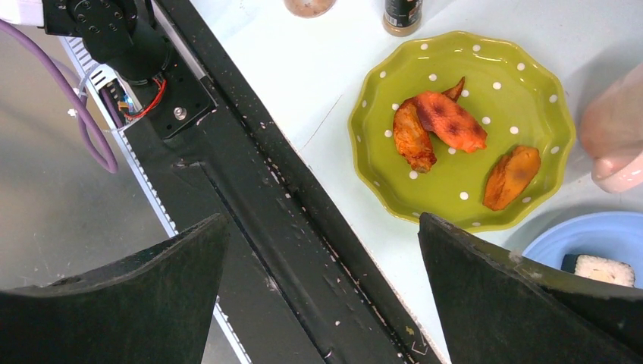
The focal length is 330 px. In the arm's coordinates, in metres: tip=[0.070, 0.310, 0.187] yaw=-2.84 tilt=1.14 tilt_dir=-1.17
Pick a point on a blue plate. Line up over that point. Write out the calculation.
Blue plate: pixel (603, 234)
Going straight down, the gripper lands at: (358, 243)
Error right in the picture ≈ 0.208 m
Error up in the picture ≈ 0.005 m
Picture right, in the arm's axes = (cos(yaw), sin(yaw)) = (cos(-2.84), sin(-2.84)) = (-0.955, -0.297)
Picture up, in the arm's axes = (-sin(yaw), cos(yaw)) = (0.297, -0.955)
Move = error right × picture right + error up × picture up = 0.208 × (-0.955, -0.297) + 0.005 × (0.297, -0.955) = (-0.197, -0.067) m
New position = tip + move = (0.070, 0.310) + (-0.197, -0.067) = (-0.127, 0.243) m
Length of the move = √((-0.197)² + (-0.067)²) = 0.208 m
Already lined up (within 0.02 m)? 0.208 ≥ 0.02, so no
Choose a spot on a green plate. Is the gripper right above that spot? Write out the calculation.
Green plate: pixel (512, 98)
Going straight down, the gripper lands at: (358, 243)
Error right in the picture ≈ 0.149 m
Error up in the picture ≈ 0.133 m
Picture right, in the arm's axes = (cos(yaw), sin(yaw)) = (cos(-2.84), sin(-2.84)) = (-0.955, -0.297)
Picture up, in the arm's axes = (-sin(yaw), cos(yaw)) = (0.297, -0.955)
Move = error right × picture right + error up × picture up = 0.149 × (-0.955, -0.297) + 0.133 × (0.297, -0.955) = (-0.103, -0.171) m
New position = tip + move = (0.070, 0.310) + (-0.103, -0.171) = (-0.033, 0.139) m
Length of the move = √((-0.103)² + (-0.171)²) = 0.200 m
Lined up (within 0.02 m)? 0.200 ≥ 0.02, so no
